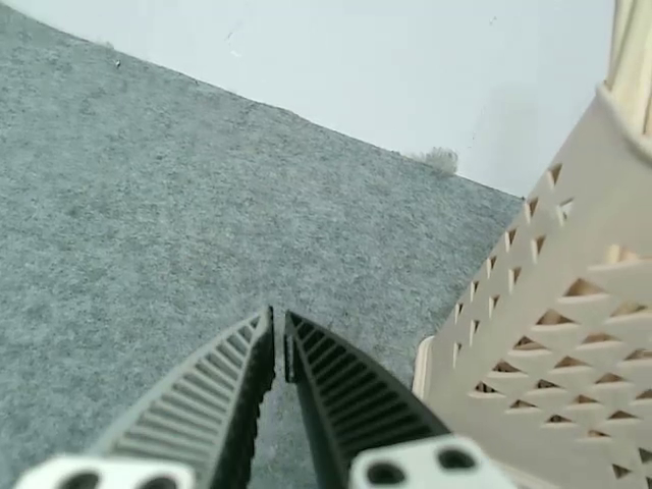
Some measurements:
Measured from the camera, the spot at pixel x=55, y=221 is 0.266 meters away.
From the lens, the spot at pixel x=363, y=138 is about 0.424 meters away.
The z-distance from the camera to the spot at pixel x=352, y=317 is 0.273 meters.
The range from the camera to the spot at pixel x=209, y=108 is 0.397 meters.
The camera sees the spot at pixel x=518, y=247 at a depth of 0.190 meters.
The range from the camera to the spot at pixel x=559, y=444 is 0.201 meters.
